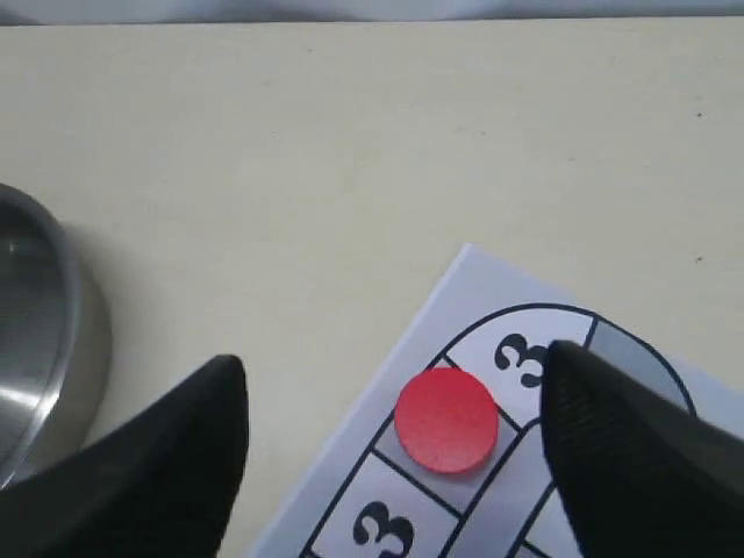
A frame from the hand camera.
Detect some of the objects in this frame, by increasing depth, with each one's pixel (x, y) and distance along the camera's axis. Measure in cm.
red round disc: [445, 419]; 18.7 cm
white paper game board: [363, 496]; 23.3 cm
metal bowl: [56, 336]; 28.8 cm

